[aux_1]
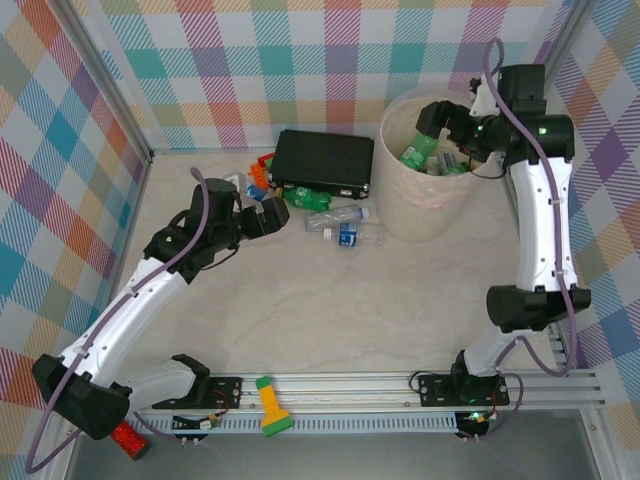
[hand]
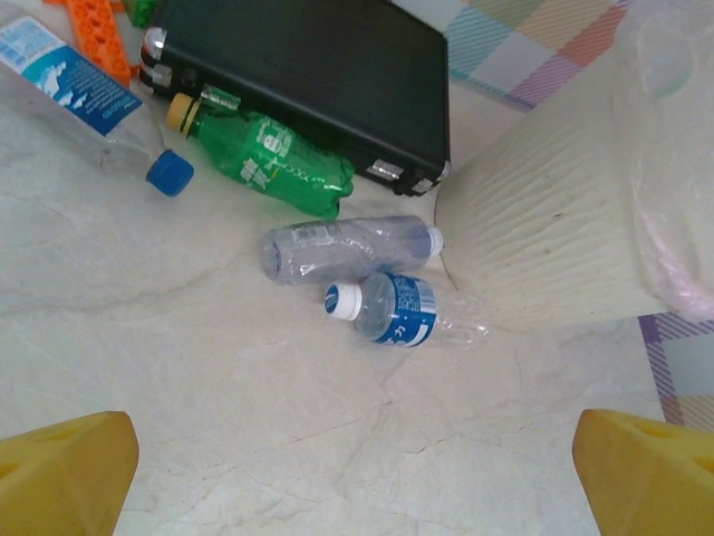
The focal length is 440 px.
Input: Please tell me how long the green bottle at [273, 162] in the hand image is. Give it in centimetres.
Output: 15.8
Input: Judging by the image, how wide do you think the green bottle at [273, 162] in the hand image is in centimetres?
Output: 5.6
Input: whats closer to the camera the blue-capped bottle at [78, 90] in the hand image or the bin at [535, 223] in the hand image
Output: blue-capped bottle
